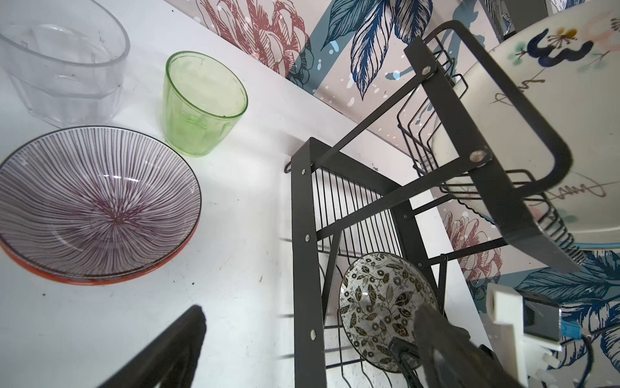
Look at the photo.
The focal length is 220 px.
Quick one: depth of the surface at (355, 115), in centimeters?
67.9 cm

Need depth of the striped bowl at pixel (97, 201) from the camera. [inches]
7.3 in

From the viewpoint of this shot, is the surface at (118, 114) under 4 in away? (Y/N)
N

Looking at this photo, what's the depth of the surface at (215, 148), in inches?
12.3 in

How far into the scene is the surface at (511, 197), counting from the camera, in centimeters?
13.0 cm

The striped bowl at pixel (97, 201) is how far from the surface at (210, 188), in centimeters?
11.0 cm

